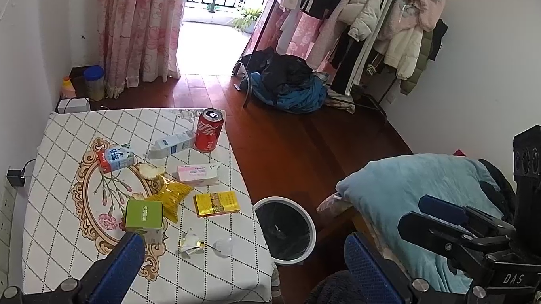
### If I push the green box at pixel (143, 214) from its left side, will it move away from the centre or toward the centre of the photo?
Toward the centre.

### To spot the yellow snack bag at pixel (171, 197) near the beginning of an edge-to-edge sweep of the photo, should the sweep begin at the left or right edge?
Left.

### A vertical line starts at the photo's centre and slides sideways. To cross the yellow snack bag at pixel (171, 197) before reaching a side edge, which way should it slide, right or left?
Left.

